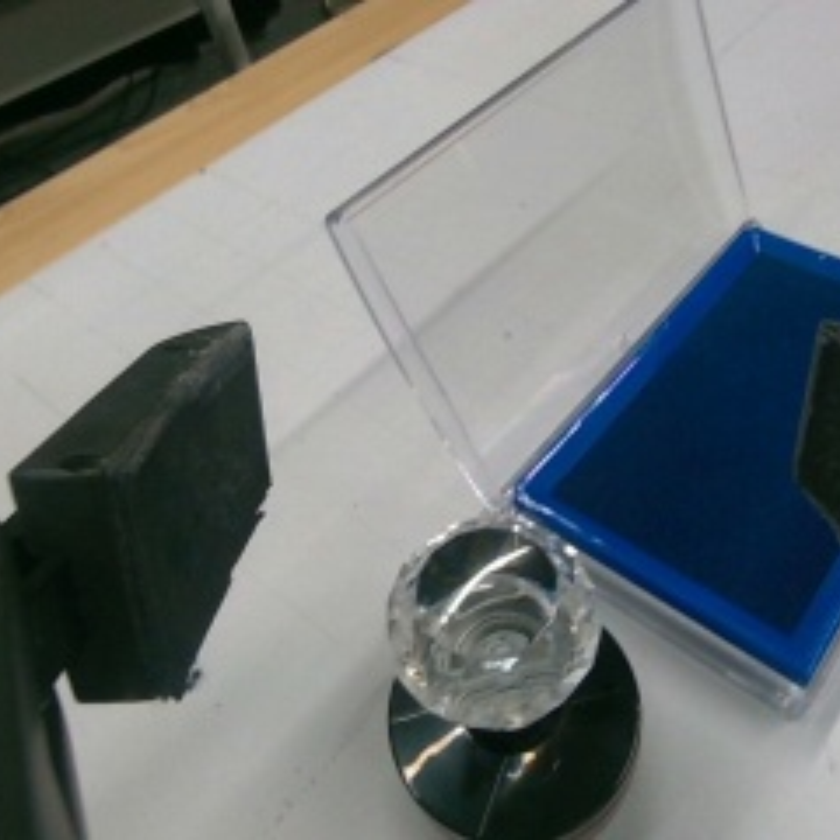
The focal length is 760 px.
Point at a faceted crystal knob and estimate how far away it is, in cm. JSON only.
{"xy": [495, 631], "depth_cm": 11.9}
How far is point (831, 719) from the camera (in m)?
0.169
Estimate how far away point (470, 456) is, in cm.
19.1
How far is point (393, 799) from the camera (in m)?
0.167
